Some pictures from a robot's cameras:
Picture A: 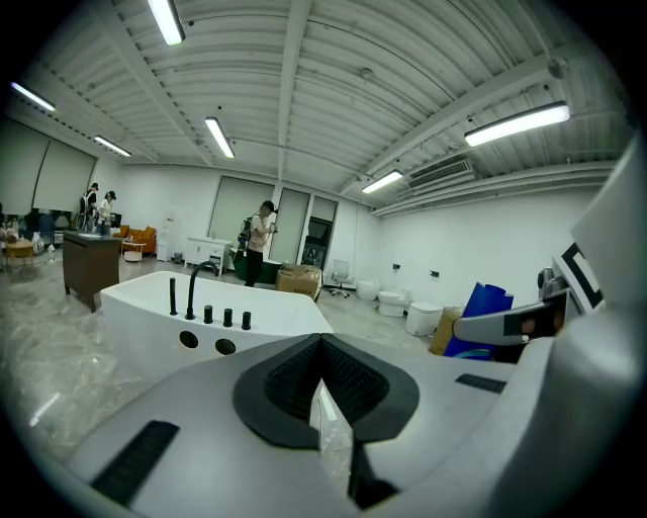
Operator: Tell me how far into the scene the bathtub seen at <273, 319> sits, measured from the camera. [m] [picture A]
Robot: 0.89
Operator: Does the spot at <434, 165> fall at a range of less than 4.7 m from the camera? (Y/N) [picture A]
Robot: Y
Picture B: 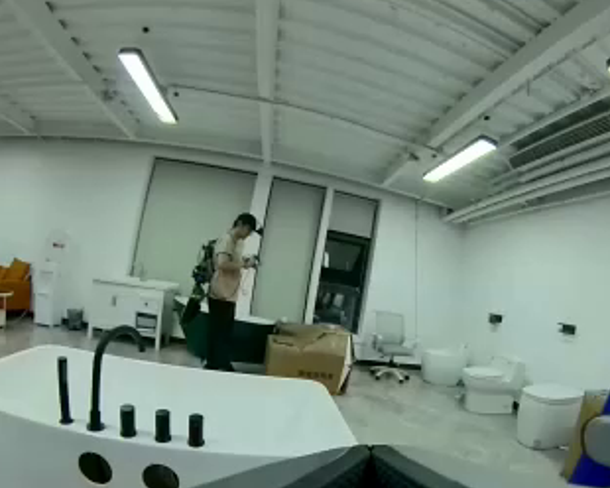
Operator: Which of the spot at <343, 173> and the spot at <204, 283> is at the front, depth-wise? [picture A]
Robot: spot at <204, 283>
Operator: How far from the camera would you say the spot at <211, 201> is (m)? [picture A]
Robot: 3.50
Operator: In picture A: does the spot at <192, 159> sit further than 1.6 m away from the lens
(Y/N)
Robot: Y
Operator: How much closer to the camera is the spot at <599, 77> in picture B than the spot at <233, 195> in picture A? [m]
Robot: 2.25
